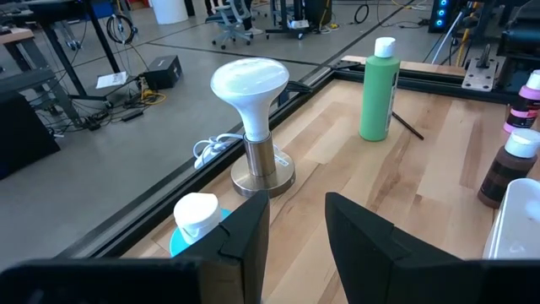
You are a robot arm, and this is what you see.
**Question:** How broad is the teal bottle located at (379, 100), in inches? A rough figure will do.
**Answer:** 2 inches

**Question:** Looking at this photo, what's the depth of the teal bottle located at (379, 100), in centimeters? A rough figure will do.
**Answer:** 43 centimeters

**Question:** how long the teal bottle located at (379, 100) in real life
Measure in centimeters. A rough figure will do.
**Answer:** 16 centimeters

